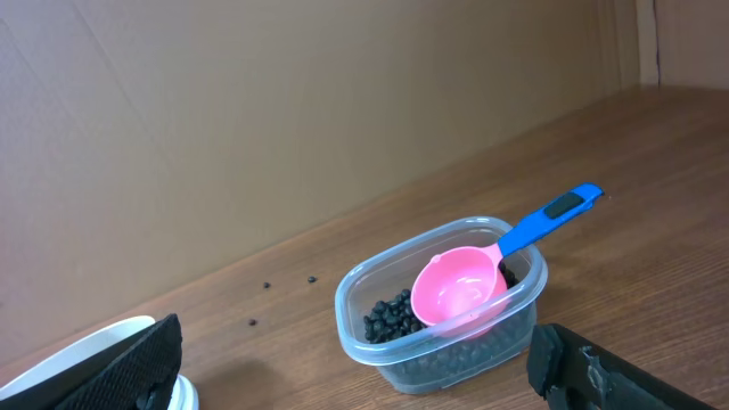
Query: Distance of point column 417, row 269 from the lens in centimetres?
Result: 34.2
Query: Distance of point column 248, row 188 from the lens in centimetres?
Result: 60.6
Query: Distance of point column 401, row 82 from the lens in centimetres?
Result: 57.3
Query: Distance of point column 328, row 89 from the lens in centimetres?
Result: 56.4
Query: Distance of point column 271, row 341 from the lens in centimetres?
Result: 41.6
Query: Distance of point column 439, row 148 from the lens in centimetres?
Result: 62.2
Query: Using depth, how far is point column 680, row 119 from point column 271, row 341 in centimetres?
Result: 58.9
